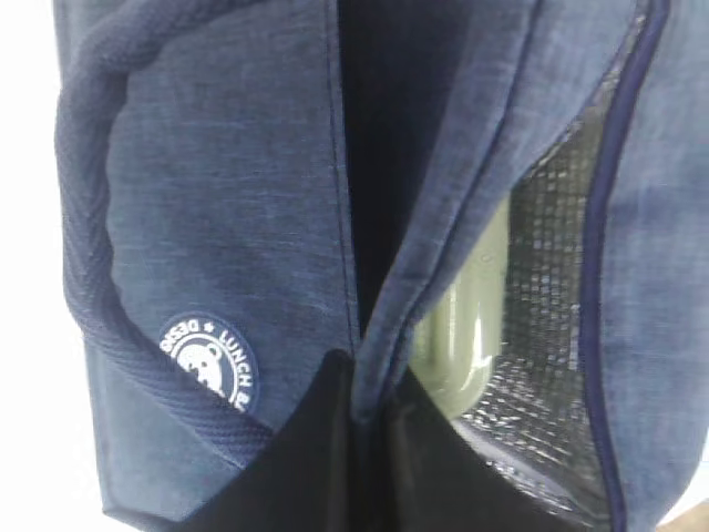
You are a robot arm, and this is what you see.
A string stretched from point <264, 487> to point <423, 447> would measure twenty-four millimetres.
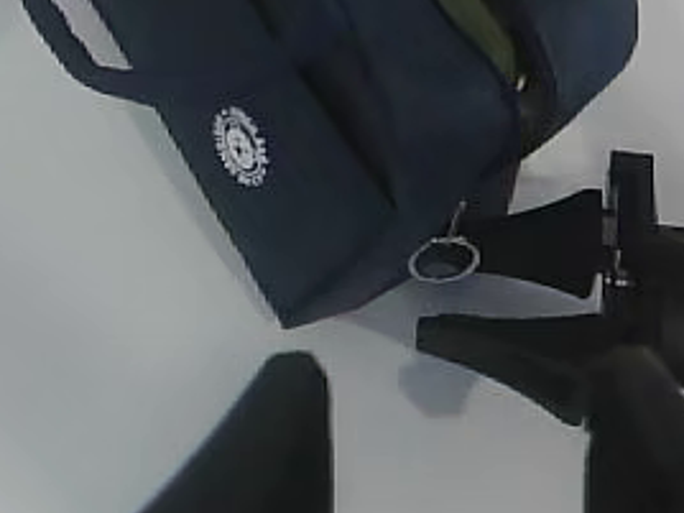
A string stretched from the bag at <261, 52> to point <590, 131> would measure two hundred thirty-eight millimetres.
